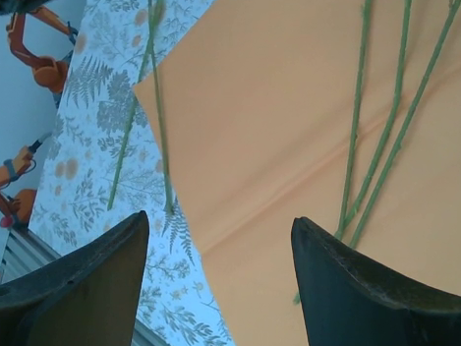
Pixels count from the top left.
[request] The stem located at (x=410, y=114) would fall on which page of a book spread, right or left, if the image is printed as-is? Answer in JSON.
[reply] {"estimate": "right"}
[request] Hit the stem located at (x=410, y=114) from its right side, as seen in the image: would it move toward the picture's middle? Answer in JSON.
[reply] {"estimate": "yes"}
